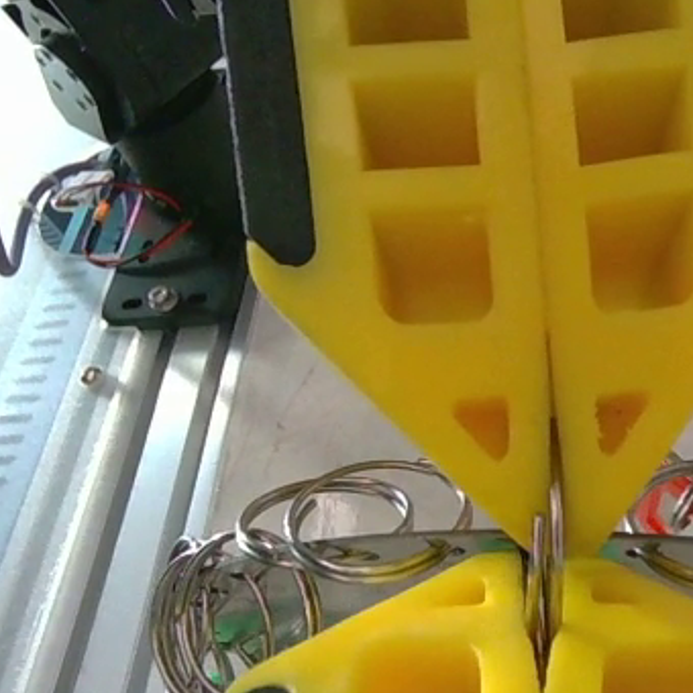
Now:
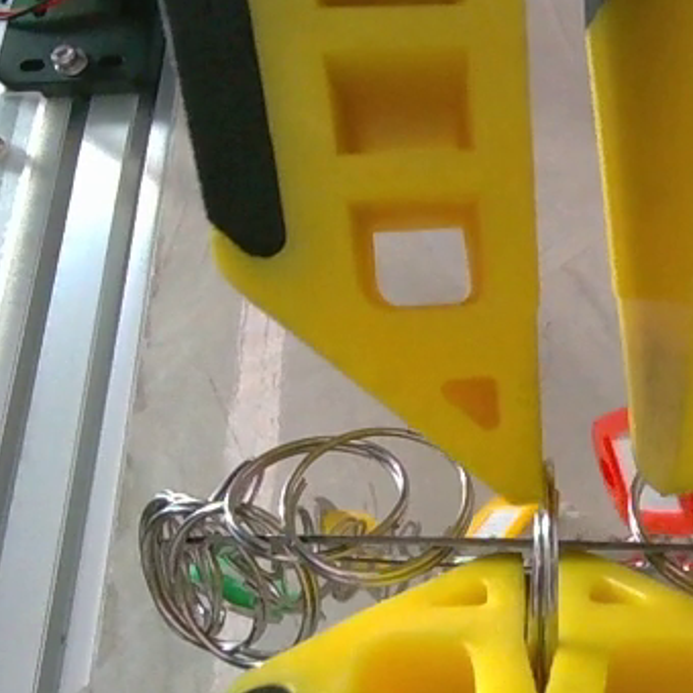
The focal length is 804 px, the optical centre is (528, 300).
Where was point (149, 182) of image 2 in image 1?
[221, 404]
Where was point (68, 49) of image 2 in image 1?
[163, 290]
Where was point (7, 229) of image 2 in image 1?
[94, 449]
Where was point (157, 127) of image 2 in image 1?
[233, 354]
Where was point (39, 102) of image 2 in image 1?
[134, 336]
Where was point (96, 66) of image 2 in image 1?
[185, 303]
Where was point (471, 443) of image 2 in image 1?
moved
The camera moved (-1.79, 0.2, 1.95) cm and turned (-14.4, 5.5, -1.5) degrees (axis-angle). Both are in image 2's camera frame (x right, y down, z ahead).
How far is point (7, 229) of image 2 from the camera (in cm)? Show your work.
Match in image 1: (94, 449)
Lens distortion: too large to triangulate
Estimated depth ≈ 32.9 cm
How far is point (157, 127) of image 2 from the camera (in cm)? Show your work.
Match in image 1: (233, 354)
Lens distortion: small
Corrected for the turn = (233, 354) rotated by (14.4, -5.5, 1.5) degrees = (137, 139)
Disparity in x = 137 − 157 = -20 px
Pixels from centre = 137 − 528 = -391 px
Depth = (focal length × move right − pixels from centre × move ahead) ÷ disparity = (804 × (-1.79) − (-391) × 1.95) ÷ (-20) = (-1439.16 − (-762.45)) ÷ (-20) = -676.71 ÷ (-20) = 33.8 cm
